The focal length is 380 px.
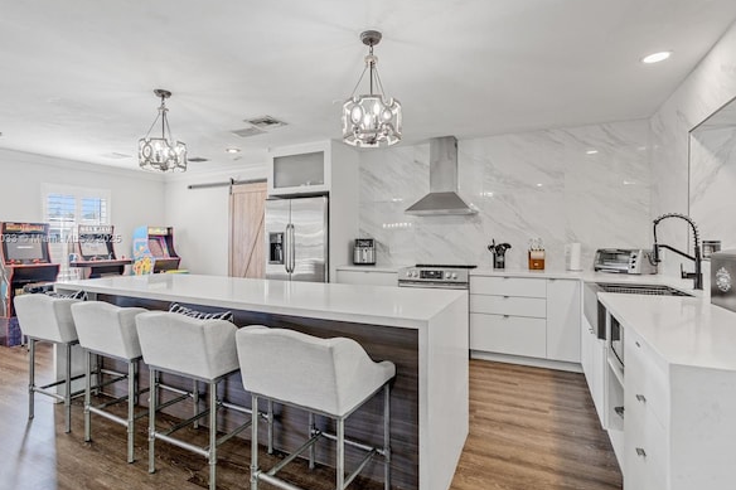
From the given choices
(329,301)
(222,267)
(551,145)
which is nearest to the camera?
(329,301)

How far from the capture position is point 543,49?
240 centimetres

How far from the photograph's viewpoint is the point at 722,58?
7.37ft

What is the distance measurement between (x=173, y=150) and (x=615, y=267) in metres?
4.12

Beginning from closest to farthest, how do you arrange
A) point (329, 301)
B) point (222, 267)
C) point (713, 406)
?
point (713, 406)
point (329, 301)
point (222, 267)

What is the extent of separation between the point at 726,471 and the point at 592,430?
5.50 feet

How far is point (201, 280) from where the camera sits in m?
3.05

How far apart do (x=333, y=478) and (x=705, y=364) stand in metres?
1.74

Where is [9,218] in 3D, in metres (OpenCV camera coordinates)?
(-4.77, -0.35, 4.95)

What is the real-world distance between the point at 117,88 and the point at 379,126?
7.47 ft

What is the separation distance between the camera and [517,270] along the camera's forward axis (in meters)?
4.29

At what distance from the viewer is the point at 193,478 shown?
2.01 m

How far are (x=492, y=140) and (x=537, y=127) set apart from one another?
0.53m

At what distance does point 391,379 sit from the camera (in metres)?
1.83

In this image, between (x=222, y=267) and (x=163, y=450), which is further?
(x=222, y=267)

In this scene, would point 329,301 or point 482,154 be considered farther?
point 482,154

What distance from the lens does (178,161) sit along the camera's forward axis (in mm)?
2942

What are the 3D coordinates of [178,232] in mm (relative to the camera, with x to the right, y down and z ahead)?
(-3493, -234, 6898)

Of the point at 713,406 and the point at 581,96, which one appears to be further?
the point at 581,96

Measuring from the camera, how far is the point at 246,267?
615 cm

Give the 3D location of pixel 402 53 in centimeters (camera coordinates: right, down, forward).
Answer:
(22, -124, 243)

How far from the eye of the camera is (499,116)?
3732mm

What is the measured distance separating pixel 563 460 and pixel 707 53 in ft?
8.83
